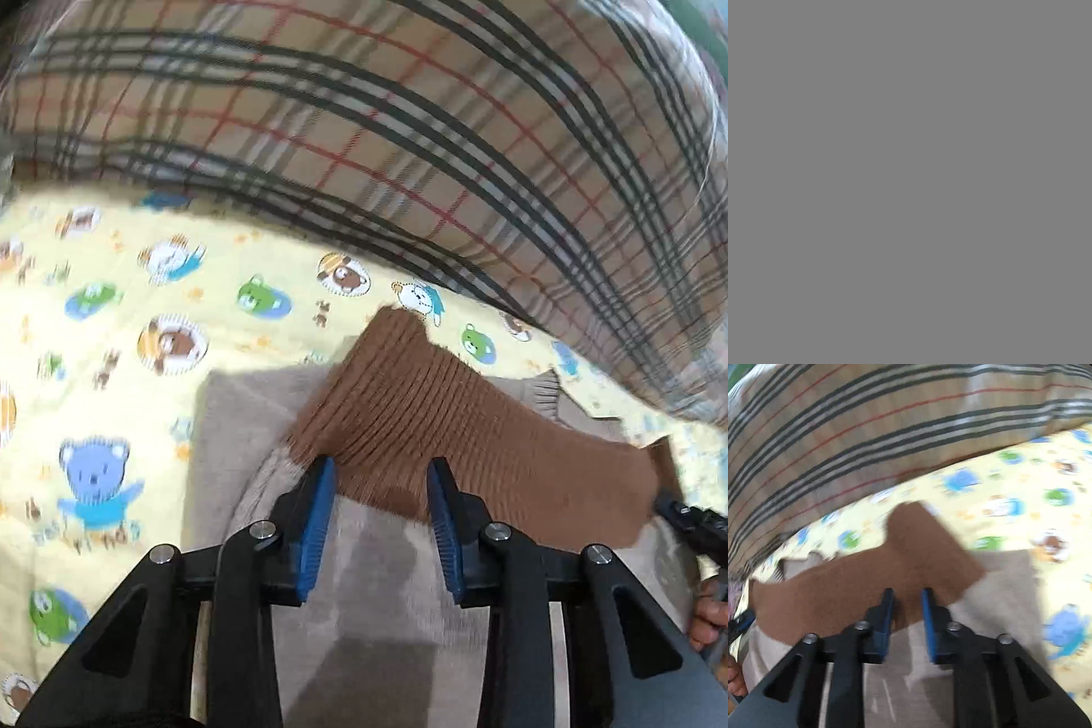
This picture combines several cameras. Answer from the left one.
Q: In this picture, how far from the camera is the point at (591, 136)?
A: ~0.147 m.
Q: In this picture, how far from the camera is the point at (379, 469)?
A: ~0.137 m.
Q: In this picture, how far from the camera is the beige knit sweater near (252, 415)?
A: ~0.125 m.
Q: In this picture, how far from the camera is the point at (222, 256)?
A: ~0.197 m.
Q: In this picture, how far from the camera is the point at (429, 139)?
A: ~0.162 m.
